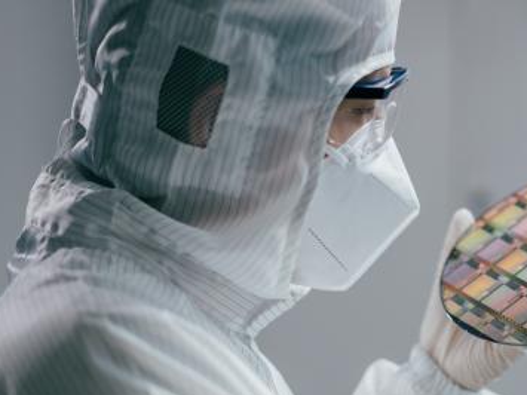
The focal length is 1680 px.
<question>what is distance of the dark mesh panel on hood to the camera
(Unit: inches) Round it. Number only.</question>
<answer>38</answer>
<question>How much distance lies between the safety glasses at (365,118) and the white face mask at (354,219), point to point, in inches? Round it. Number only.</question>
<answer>3</answer>
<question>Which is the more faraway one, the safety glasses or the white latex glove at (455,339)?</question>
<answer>white latex glove</answer>
